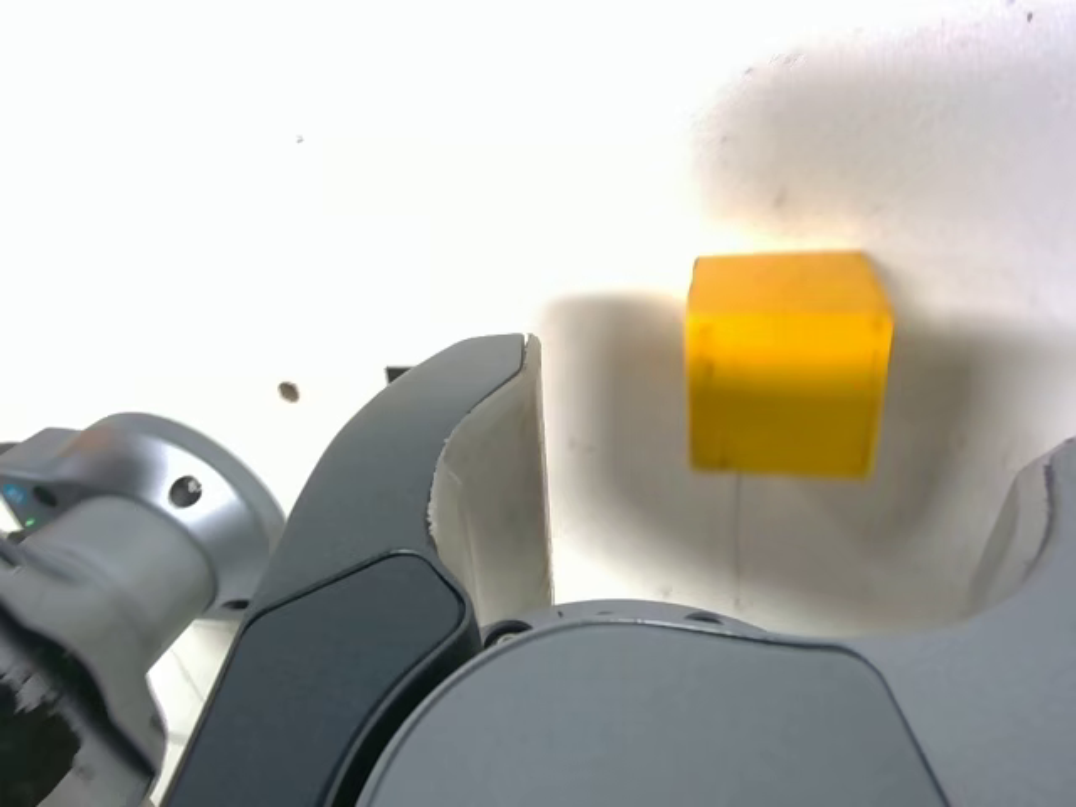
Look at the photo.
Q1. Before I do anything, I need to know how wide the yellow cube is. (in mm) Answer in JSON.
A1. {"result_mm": 41}

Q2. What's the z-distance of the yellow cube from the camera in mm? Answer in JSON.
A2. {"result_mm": 139}

